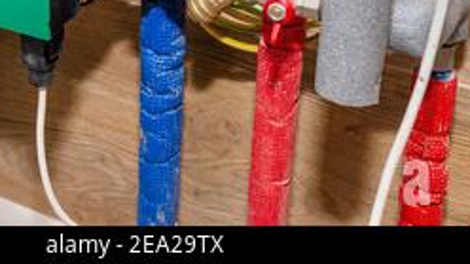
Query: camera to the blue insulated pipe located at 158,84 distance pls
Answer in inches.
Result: Seen from the camera, the blue insulated pipe located at 158,84 lies at a depth of 47.5 inches.
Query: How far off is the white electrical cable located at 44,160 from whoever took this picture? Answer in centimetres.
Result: The estimated depth of the white electrical cable located at 44,160 from the camera is 127.5 centimetres.
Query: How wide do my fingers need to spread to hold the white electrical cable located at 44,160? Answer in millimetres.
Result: To grasp the white electrical cable located at 44,160, the gripper must open about 7 millimetres.
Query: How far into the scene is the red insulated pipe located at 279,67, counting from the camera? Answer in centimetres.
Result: The estimated depth of the red insulated pipe located at 279,67 from the camera is 114.9 centimetres.
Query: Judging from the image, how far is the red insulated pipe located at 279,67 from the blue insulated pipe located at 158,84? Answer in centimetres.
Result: The 3D distance between the red insulated pipe located at 279,67 and the blue insulated pipe located at 158,84 comes to 12.2 centimetres.
